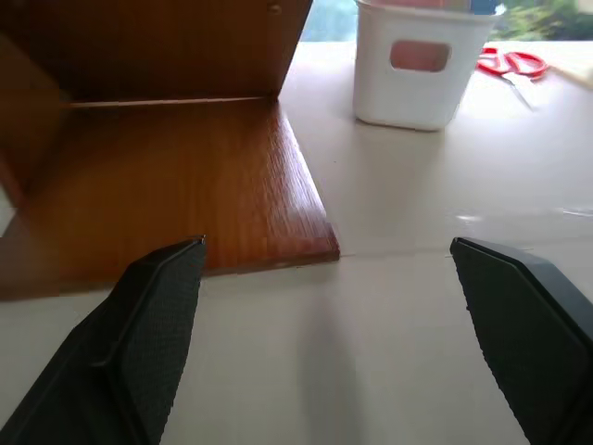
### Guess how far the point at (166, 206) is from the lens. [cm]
22.0

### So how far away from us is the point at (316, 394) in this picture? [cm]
14.4

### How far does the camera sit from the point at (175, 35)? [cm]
24.3

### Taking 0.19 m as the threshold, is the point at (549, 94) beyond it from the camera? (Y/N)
Y

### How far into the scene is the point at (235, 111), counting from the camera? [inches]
12.3

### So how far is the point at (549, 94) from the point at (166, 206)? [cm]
43.4

